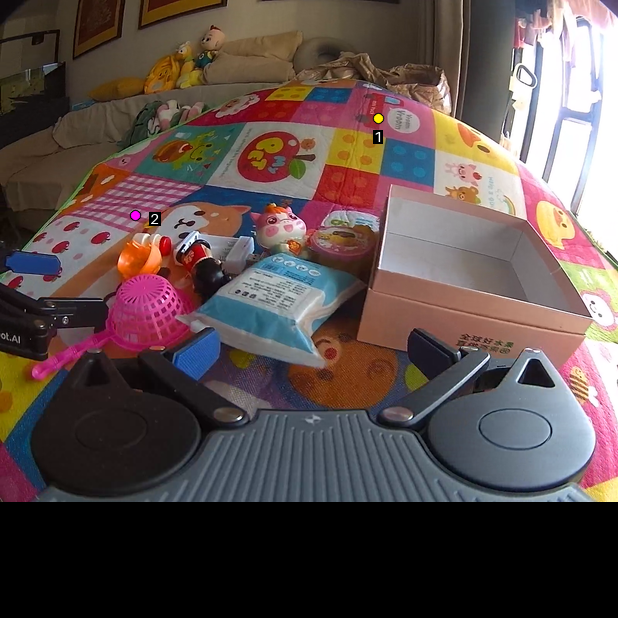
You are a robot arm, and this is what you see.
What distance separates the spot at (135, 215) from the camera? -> 36.5 cm
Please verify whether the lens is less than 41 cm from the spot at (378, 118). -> no
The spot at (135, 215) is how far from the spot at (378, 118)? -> 48.7 cm
